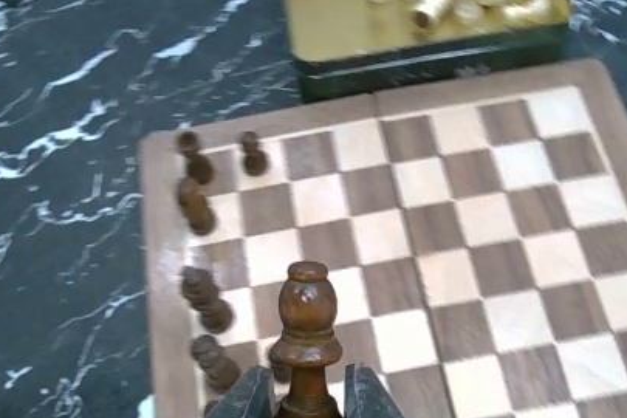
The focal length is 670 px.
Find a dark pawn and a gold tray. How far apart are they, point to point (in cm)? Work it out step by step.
Dark pawn: at (189, 146), depth ~ 36.3 cm
Gold tray: at (344, 27), depth ~ 45.9 cm
Difference in the image plane ~ 13.4 cm
Depth difference = 45.9 - 36.3 = 9.6 cm
Total distance = sqrt(difference in the image plane**2 + depth difference**2) = sqrt(13.4**2 + 9.6**2) = 16.5 cm
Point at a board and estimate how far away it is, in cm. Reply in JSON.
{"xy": [463, 189], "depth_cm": 37.5}
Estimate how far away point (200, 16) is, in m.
0.48
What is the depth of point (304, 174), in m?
0.39
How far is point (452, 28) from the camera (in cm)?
45.4
